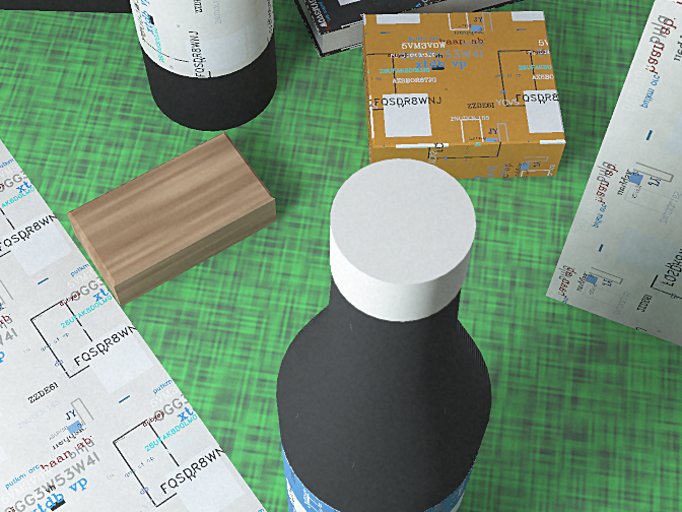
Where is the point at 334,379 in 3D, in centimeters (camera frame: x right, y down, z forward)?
(-0.2, 3.0, 27.6)

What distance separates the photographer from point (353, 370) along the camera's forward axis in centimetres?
26.7

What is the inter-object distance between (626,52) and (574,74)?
30mm

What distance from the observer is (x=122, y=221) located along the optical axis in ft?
1.55

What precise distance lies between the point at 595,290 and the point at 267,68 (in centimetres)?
17.6

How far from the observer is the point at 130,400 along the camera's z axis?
0.46 metres

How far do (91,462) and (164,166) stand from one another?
0.13 m

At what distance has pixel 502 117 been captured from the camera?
0.49 metres

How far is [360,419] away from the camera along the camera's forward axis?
10.96 inches

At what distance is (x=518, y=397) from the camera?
458 mm

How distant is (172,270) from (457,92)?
147 millimetres

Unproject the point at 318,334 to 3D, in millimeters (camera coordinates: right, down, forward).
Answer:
(-6, 20, 283)

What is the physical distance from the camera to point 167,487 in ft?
1.44

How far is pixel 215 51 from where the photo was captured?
1.547 feet

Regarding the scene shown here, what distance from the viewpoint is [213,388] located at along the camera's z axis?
45.9cm

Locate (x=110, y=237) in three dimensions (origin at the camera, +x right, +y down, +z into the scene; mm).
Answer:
(-96, -8, 469)
